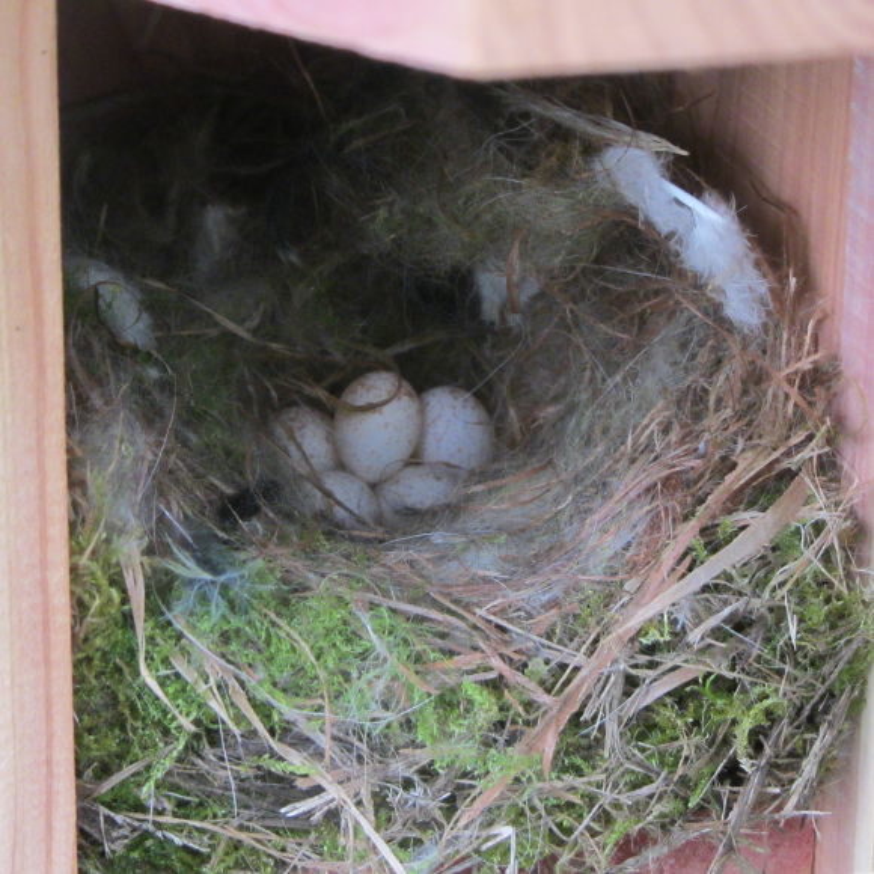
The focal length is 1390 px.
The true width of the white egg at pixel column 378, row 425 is 1.2 cm.
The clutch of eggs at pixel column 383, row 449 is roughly 3.0 cm across.
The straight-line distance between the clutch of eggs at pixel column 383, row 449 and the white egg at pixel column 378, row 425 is 0.4 cm.
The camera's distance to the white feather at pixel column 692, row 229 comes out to 17.8 cm.
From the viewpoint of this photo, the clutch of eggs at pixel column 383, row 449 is 20.2 cm away.
